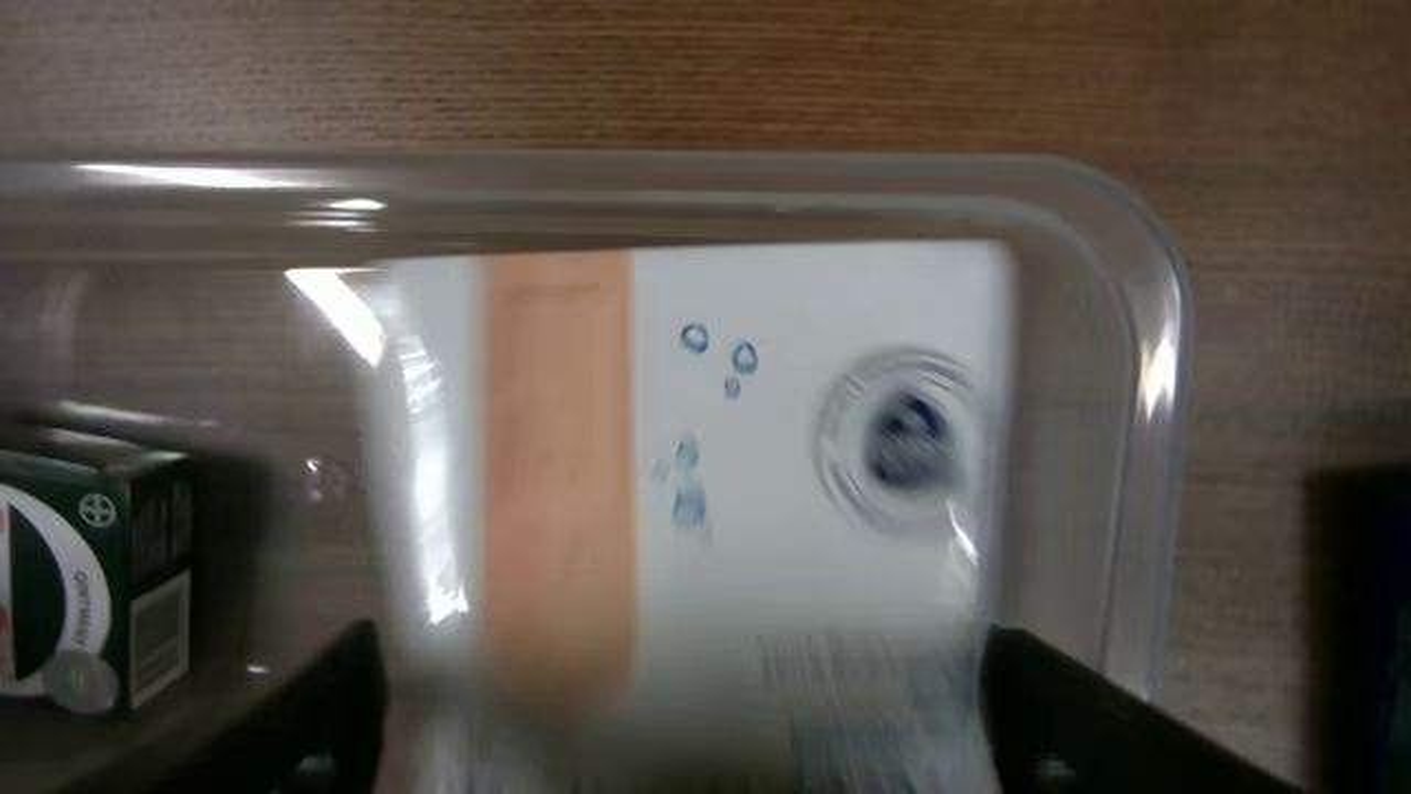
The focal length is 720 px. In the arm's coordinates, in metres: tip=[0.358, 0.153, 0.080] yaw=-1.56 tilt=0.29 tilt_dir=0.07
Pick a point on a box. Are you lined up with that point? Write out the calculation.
Box: pixel (95, 492)
Where the gripper would land: (706, 479)
Error right in the image ≈ -0.140 m
Error up in the image ≈ 0.002 m
Image right, in the arm's axes = (cos(yaw), sin(yaw)) = (cos(-1.56), sin(-1.56)) = (0.011, -1.000)
Image up, in the arm's axes = (-sin(yaw), cos(yaw)) = (1.000, 0.011)
Move = error right × image right + error up × image up = -0.140 × (0.011, -1.000) + 0.002 × (1.000, 0.011) = (0.000, 0.140) m
Target = tip + move = (0.358, 0.153) + (0.000, 0.140) = (0.358, 0.293) m
Distance to move = √(0.000² + 0.140²) = 0.140 m
Lined up (within 0.02 m)? 0.140 ≥ 0.02, so no
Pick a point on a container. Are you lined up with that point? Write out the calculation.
Container: pixel (168, 349)
Where the gripper would land: (706, 479)
Error right in the image ≈ -0.143 m
Error up in the image ≈ 0.033 m
Image right, in the arm's axes = (cos(yaw), sin(yaw)) = (cos(-1.56), sin(-1.56)) = (0.011, -1.000)
Image up, in the arm's axes = (-sin(yaw), cos(yaw)) = (1.000, 0.011)
Move = error right × image right + error up × image up = -0.143 × (0.011, -1.000) + 0.033 × (1.000, 0.011) = (0.031, 0.143) m
Target = tip + move = (0.358, 0.153) + (0.031, 0.143) = (0.389, 0.296) m
Distance to move = √(0.031² + 0.143²) = 0.146 m
Lined up (within 0.02 m)? 0.146 ≥ 0.02, so no
